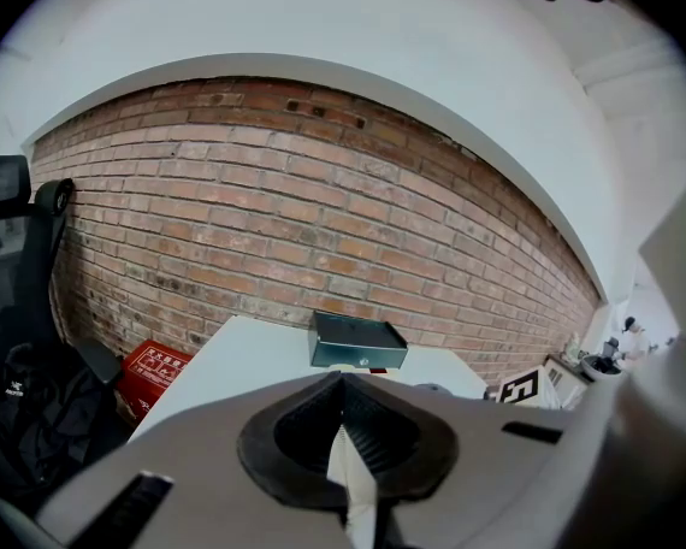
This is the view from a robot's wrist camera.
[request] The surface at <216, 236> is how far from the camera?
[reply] around 0.449m
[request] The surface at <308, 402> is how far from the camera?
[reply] around 0.067m
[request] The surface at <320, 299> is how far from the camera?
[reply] around 0.524m
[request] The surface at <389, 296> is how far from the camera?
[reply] around 0.550m
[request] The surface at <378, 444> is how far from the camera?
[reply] around 0.064m
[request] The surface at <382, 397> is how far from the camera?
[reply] around 0.071m
